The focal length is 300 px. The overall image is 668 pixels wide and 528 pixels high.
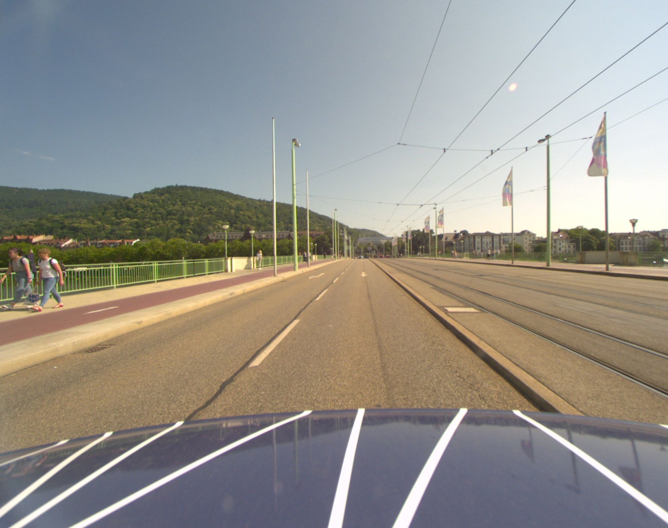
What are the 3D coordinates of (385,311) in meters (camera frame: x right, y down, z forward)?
(1.45, 1.32, 8.25)

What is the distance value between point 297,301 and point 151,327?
175 inches

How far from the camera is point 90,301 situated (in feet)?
36.1

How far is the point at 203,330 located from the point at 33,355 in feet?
8.71

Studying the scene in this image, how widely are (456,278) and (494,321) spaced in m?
10.1

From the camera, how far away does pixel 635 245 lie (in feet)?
66.0

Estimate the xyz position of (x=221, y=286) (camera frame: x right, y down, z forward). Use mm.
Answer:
(-5228, 1043, 14882)

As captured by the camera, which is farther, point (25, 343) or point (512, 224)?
point (512, 224)

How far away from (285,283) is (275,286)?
4.50 ft

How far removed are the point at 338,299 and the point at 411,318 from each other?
3.86m

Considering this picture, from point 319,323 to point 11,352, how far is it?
525 centimetres

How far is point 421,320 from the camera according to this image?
7033mm

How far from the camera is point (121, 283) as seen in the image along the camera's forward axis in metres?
13.6

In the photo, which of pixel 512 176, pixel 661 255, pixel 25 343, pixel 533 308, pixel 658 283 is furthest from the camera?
pixel 512 176

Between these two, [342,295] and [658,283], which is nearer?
[342,295]

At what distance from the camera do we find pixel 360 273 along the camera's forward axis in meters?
23.3

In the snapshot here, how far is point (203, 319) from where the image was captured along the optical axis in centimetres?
855

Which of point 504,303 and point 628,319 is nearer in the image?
point 628,319

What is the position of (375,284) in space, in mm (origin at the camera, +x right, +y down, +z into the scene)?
(2189, 1022, 15400)

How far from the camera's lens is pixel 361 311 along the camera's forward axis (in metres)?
8.47

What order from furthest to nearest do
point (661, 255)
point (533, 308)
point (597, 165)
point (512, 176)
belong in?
point (512, 176), point (661, 255), point (597, 165), point (533, 308)

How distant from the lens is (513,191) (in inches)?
1138

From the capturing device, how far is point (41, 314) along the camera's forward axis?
862cm
